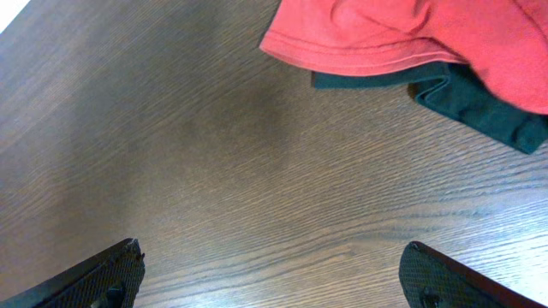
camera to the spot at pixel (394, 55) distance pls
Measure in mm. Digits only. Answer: 198
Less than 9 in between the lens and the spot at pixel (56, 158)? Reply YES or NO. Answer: NO
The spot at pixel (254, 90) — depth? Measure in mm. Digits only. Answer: 249
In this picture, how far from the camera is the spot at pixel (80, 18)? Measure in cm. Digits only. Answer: 33.3
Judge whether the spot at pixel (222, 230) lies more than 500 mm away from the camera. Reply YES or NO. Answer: NO
